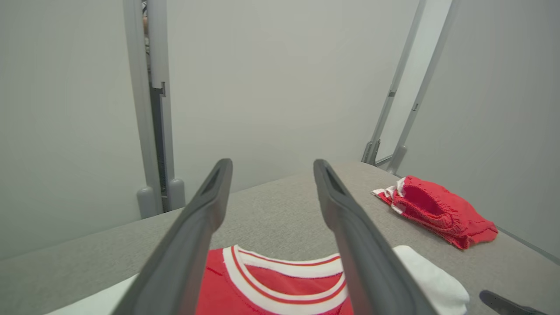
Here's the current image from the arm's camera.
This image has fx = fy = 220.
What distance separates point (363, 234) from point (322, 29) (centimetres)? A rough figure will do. 73 centimetres
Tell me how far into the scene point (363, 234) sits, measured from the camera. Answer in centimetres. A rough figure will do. 7 centimetres
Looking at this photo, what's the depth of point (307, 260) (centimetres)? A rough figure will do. 26 centimetres
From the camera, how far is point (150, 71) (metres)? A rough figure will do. 0.47 metres
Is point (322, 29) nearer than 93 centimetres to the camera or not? Yes
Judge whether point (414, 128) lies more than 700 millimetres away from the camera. Yes
